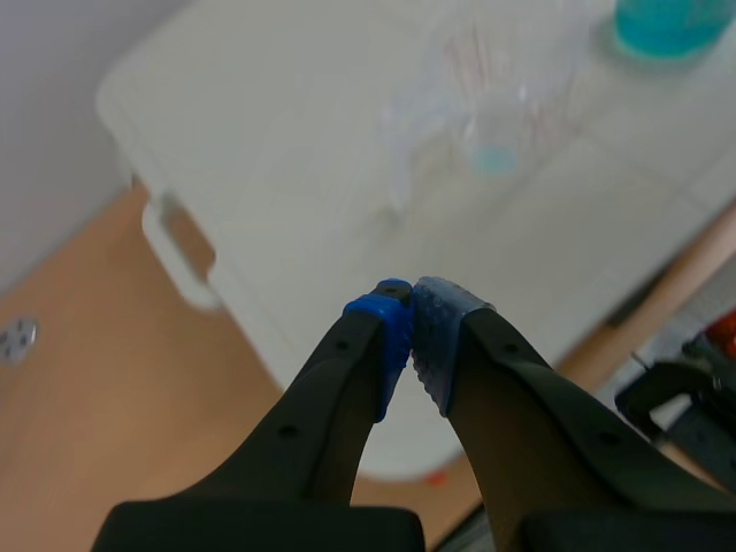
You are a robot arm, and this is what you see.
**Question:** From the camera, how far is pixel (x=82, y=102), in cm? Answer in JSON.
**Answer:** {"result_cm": 64.2}

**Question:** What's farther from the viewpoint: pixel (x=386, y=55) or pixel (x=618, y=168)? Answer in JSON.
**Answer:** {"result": "pixel (x=386, y=55)"}

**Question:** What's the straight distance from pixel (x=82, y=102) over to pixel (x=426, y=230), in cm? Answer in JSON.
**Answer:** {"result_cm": 59.9}

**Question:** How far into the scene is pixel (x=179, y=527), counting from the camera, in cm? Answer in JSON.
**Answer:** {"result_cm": 4.5}

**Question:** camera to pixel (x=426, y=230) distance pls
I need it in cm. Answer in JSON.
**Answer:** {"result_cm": 31.9}

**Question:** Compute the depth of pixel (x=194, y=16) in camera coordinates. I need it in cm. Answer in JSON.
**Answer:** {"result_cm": 49.8}

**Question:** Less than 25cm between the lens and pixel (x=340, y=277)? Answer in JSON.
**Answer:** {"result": false}

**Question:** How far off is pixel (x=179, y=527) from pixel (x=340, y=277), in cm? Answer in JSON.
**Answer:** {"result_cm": 27.8}

